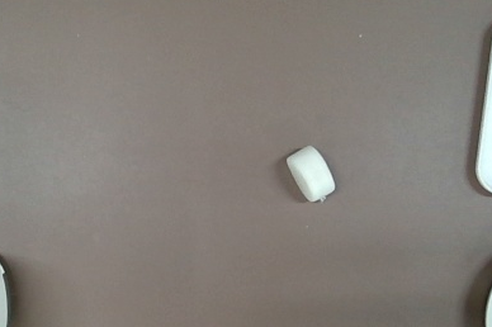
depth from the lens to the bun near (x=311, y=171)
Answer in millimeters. Close to 565 millimeters.
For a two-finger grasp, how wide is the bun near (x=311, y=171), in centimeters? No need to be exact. 4 centimeters or so.
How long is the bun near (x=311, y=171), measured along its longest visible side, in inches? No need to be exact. I'd put the bun near (x=311, y=171) at 3 inches.
